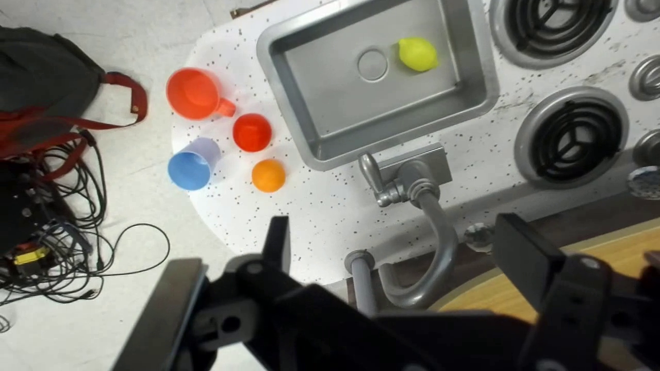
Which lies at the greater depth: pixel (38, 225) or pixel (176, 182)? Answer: pixel (38, 225)
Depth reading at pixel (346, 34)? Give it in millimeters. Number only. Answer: 483
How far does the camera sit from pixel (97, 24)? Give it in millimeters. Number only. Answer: 919
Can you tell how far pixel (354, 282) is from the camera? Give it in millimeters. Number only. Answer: 514
